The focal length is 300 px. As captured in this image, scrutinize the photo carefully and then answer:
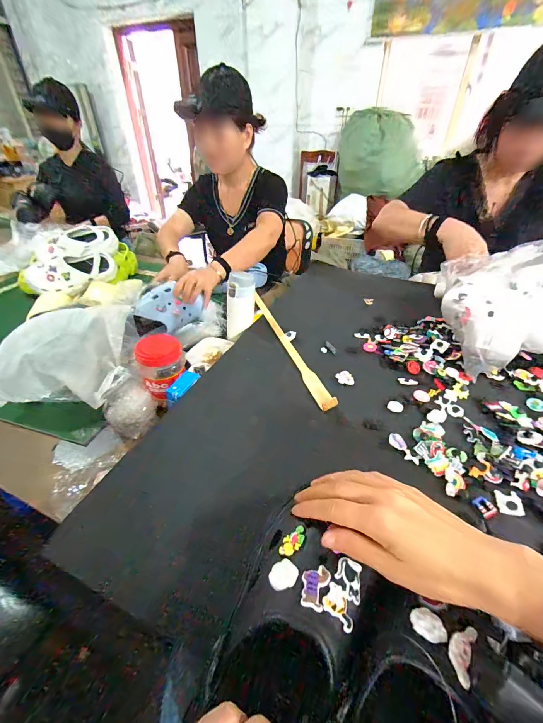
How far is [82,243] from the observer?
1.001m

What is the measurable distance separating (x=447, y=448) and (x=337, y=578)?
0.939 ft

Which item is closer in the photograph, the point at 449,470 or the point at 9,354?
the point at 449,470

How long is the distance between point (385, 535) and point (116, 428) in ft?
1.639

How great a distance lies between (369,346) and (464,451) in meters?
0.279

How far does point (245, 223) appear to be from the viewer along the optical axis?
45.33 inches

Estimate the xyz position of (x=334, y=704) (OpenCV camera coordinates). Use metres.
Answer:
(0.040, 0.216, 0.192)

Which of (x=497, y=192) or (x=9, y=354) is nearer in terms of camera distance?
(x=9, y=354)

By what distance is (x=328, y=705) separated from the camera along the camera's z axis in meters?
0.191

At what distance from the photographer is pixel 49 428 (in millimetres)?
646

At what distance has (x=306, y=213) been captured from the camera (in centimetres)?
259.2

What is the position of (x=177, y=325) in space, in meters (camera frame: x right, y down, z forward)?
(-0.238, -0.091, 0.770)

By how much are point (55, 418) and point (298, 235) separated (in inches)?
44.46

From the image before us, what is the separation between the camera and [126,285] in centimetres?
103.0

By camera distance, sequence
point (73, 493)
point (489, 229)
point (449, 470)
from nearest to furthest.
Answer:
point (449, 470) → point (73, 493) → point (489, 229)

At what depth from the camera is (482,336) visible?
52.3 cm

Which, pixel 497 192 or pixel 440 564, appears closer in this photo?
pixel 440 564

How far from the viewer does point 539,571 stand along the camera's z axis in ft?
0.657

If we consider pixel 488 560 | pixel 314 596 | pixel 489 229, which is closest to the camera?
pixel 488 560

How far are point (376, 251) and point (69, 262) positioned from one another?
211.1 cm

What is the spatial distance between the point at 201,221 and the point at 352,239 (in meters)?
1.637

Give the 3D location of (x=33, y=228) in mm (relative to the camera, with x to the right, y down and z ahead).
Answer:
(-891, -497, 1139)

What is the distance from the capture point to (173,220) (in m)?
1.090
